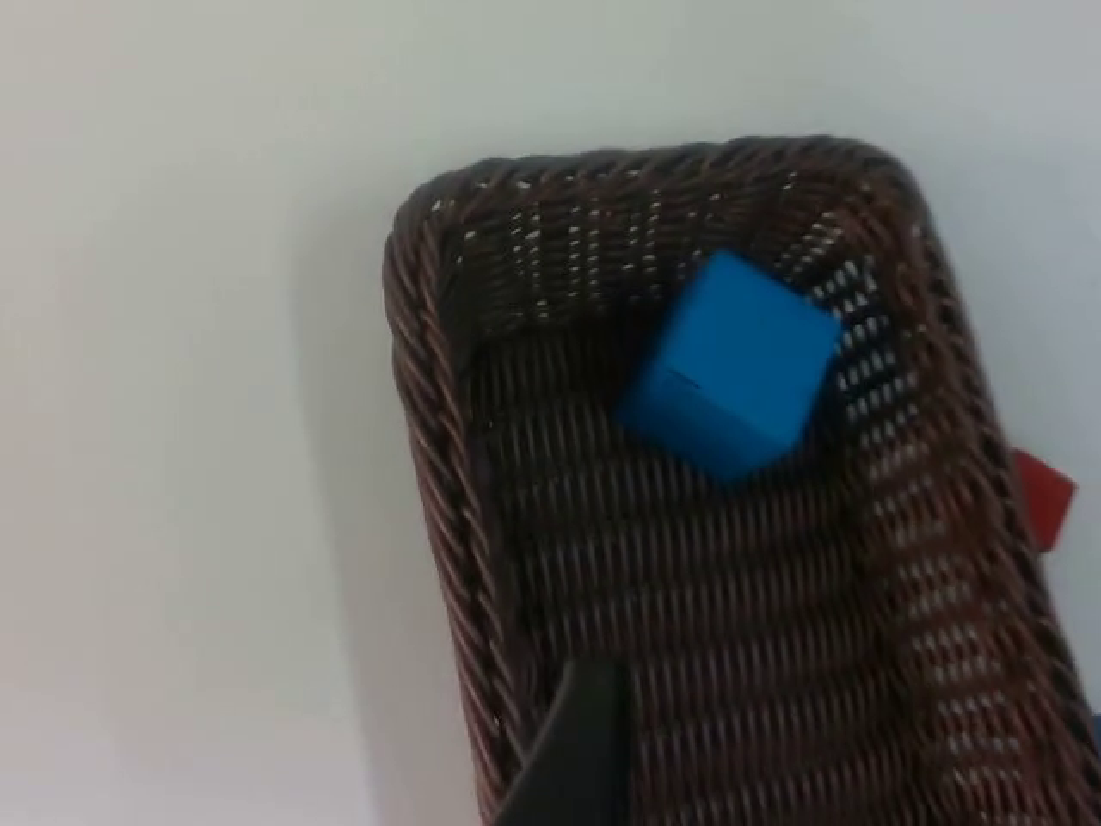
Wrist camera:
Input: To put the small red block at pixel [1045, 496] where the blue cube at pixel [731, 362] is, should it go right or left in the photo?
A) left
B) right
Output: A) left
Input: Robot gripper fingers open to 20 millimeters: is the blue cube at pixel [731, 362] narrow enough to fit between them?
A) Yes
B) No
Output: B) No
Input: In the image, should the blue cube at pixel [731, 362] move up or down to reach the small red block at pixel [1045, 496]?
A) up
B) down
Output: B) down
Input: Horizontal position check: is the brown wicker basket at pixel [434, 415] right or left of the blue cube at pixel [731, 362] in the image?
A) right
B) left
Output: B) left
